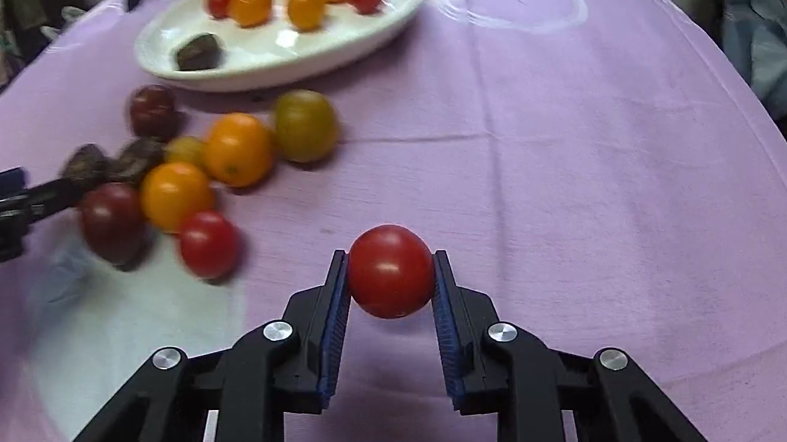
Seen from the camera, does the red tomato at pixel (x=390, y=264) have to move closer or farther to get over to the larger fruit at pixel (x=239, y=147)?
Farther
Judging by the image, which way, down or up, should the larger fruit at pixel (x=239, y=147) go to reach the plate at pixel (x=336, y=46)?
Up
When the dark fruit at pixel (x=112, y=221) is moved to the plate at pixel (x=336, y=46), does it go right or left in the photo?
Right
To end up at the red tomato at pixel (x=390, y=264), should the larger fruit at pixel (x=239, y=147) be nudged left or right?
Right
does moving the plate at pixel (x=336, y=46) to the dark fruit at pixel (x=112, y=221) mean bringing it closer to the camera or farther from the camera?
Closer
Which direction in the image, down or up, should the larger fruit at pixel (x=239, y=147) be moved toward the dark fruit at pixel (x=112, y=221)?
Down
